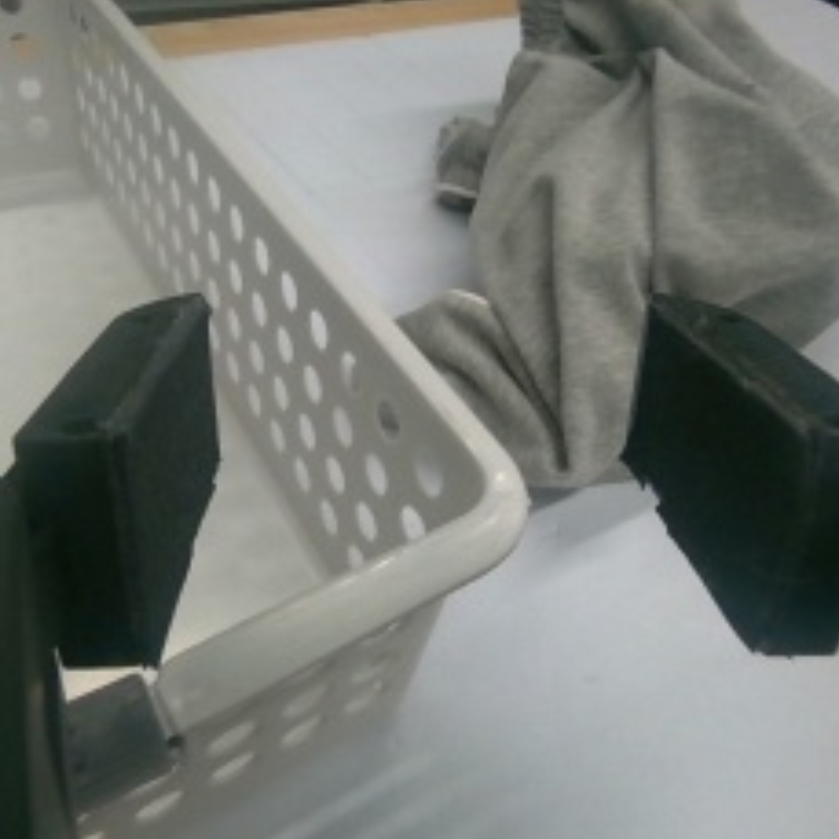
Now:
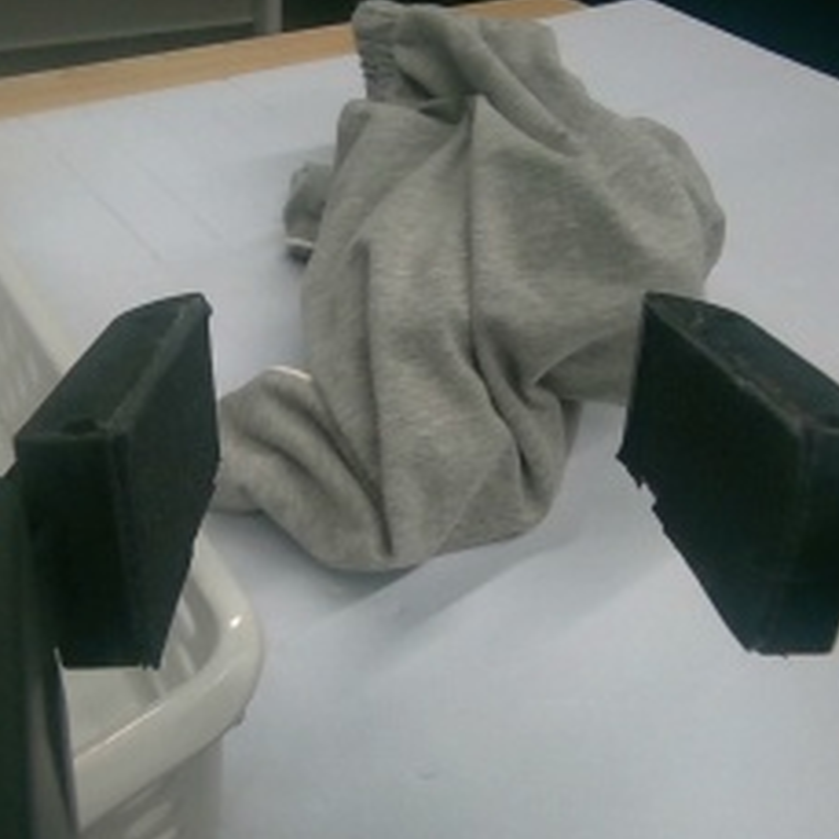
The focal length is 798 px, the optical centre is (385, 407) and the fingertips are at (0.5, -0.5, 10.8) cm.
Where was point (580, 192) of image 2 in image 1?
[773, 138]
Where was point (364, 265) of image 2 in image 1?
[547, 199]
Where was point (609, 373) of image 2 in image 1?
[778, 322]
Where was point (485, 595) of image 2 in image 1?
[640, 525]
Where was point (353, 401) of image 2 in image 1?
[533, 325]
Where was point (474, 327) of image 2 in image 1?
[655, 264]
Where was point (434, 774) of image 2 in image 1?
[596, 678]
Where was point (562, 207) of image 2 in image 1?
[752, 152]
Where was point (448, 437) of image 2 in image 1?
[623, 367]
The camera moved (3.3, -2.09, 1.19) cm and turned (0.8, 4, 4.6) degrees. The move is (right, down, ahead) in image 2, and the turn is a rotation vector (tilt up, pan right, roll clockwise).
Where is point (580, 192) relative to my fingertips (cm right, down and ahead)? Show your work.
Same point in image 1: (773, 138)
Lens distortion: small
With the camera's turn undone = (773, 138) rotated by (-0.8, -4, -4.6) degrees = (683, 131)
Shift in x = 683 - 580 = 103 px
Pixels from centre = 683 - 385 = 298 px
Depth = (focal length × move right - pixels from centre × move ahead) / shift = (798 × 3.3 - 298 × 1.19) / 103 = (2633.4 - 354.62) / 103 = 2278.78 / 103 = 22.1 cm
Right of the camera = (x - centre x) × depth / focal length = (580 - 385) × 22.1 / 798 = 5.4 cm
Down from the camera = (y - centre y) × depth / focal length = (192 - 407) × 22.1 / 798 = -6.0 cm
From the fingertips = (right, down, depth) - fingertips = (5.4, -6.0, 22.1) - (0.5, -0.5, 10.8) = (4.9, -5.5, 11.3) cm
If I closed now, would that point be between the fingertips? no
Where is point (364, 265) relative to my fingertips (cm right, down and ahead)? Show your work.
Same point in image 1: (547, 199)
Lens distortion: small
With the camera's turn undone = (547, 199) rotated by (-0.8, -4, -4.6) degrees = (473, 203)
Shift in x = 473 - 364 = 109 px
Pixels from centre = 473 - 385 = 88 px
Depth = (focal length × move right - pixels from centre × move ahead) / shift = (798 × 3.3 - 88 × 1.19) / 109 = (2633.4 - 104.72) / 109 = 2528.68 / 109 = 23.2 cm
Right of the camera = (x - centre x) × depth / focal length = (364 - 385) × 23.2 / 798 = -0.6 cm
Down from the camera = (y - centre y) × depth / focal length = (265 - 407) × 23.2 / 798 = -4.1 cm
From the fingertips = (right, down, depth) - fingertips = (-0.6, -4.1, 23.2) - (0.5, -0.5, 10.8) = (-1.1, -3.6, 12.4) cm
If I closed now, would that point be between the fingertips? no
